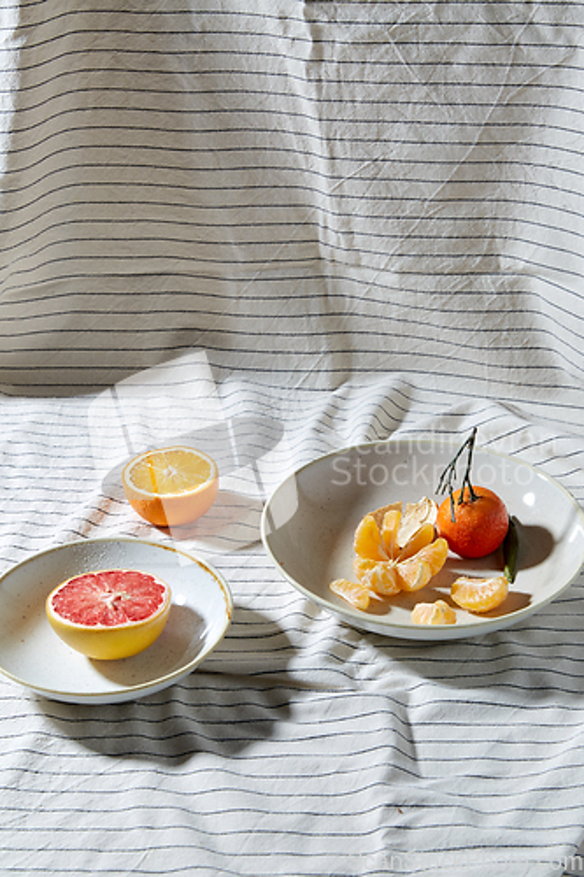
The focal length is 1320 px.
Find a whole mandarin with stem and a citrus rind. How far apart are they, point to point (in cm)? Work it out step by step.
Whole mandarin with stem: at (470, 513), depth ≈ 110.2 cm
Citrus rind: at (170, 499), depth ≈ 118.9 cm
Offset in the image plane ≈ 25.8 cm
Depth offset = 118.9 - 110.2 = 8.7 cm
Straight-line distance = √(offset in the image plane² + depth offset²) = √(25.8² + 8.7²) = 27.2 cm
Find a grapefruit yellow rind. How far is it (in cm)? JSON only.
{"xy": [109, 635], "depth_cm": 98.9}
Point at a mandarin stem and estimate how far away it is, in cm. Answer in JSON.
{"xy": [451, 474], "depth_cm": 113.2}
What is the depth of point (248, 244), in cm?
149.2
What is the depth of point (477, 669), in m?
1.047
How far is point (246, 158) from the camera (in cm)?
145.4
